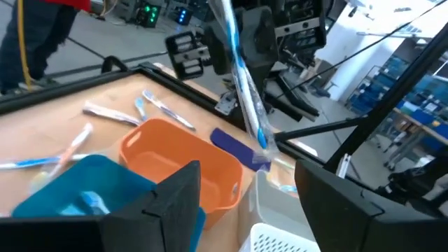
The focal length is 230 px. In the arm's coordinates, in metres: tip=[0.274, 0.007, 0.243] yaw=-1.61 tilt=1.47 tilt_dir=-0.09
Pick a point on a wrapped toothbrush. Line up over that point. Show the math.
Wrapped toothbrush: pixel (243, 77)
Going straight down, the gripper lands: below the picture
Offset right in the picture ≈ -0.004 m
Offset up in the picture ≈ 0.104 m
Picture right, in the arm's axes = (cos(yaw), sin(yaw)) = (cos(-1.61), sin(-1.61)) = (-0.039, -0.999)
Picture up, in the arm's axes = (-sin(yaw), cos(yaw)) = (0.999, -0.039)
Move = offset right × picture right + offset up × picture up = -0.004 × (-0.039, -0.999) + 0.104 × (0.999, -0.039) = (0.104, 0.000) m
Target = tip + move = (0.274, 0.007) + (0.104, 0.000) = (0.378, 0.007) m
Length of the move = √(0.104² + 0.000²) = 0.104 m
Lined up already (within 0.02 m)? 0.104 ≥ 0.02, so no
